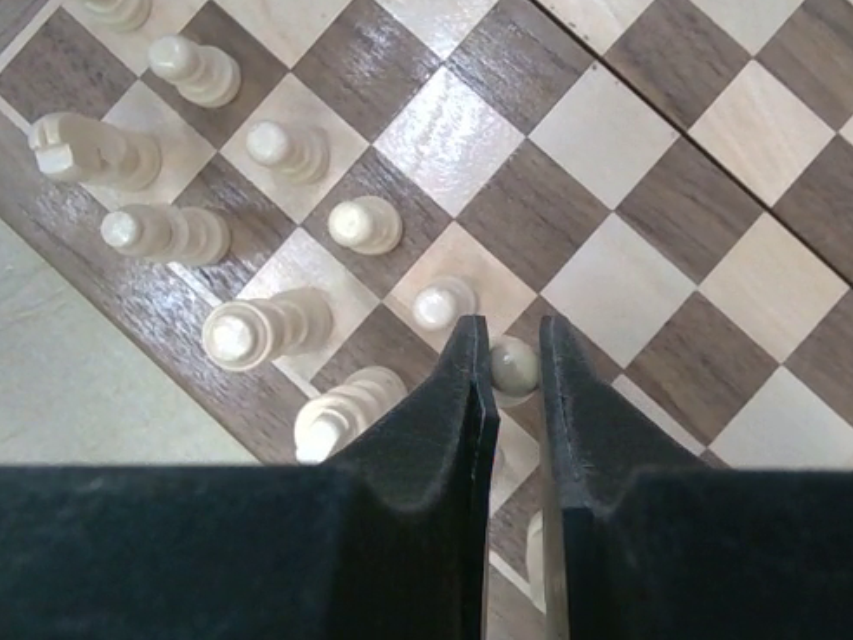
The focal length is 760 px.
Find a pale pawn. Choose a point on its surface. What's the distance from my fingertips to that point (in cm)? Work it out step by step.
Where the fingertips would meet: pixel (515, 330), depth ≈ 15.0 cm
Pale pawn: pixel (515, 366), depth ≈ 18.3 cm
Ahead = object depth - fingertip depth = 18.3 - 15.0 = 3.3 cm
Right of the fingertips ≈ 0.0 cm
Down from the fingertips ≈ 1.2 cm
Total distance = √(ahead² + right² + down²) = √(3.3² + 0.0² + 1.2²) = 3.5 cm
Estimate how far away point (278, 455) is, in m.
0.20
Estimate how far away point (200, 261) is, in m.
0.20
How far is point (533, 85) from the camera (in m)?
0.20
